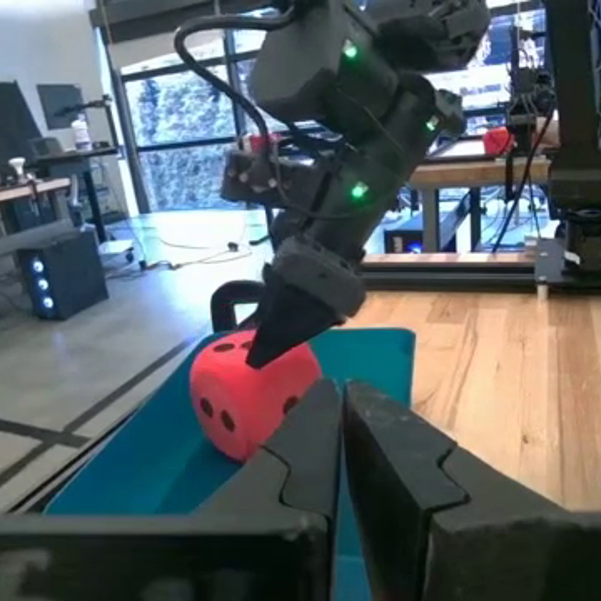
Suppose the red die seen at (246, 398) stays put and the gripper edges right from the camera's view. Does the gap between them shrink?

No.

Reading the camera's view from left to right, is the gripper reached before the red die seen at (246, 398)?

No.

